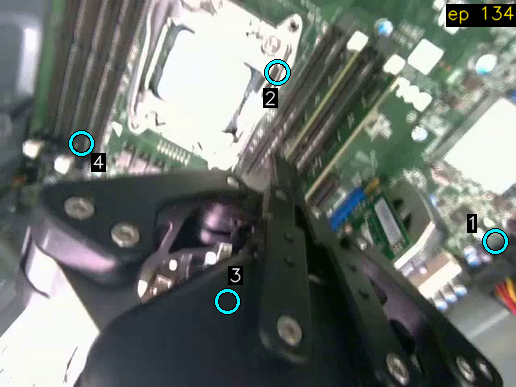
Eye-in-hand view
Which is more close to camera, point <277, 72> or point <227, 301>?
point <227, 301>
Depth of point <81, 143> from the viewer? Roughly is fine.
20 centimeters
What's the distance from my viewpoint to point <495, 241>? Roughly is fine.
21 centimeters
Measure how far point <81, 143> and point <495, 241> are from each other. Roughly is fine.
28 centimeters
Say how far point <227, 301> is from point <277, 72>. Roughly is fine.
13 centimeters
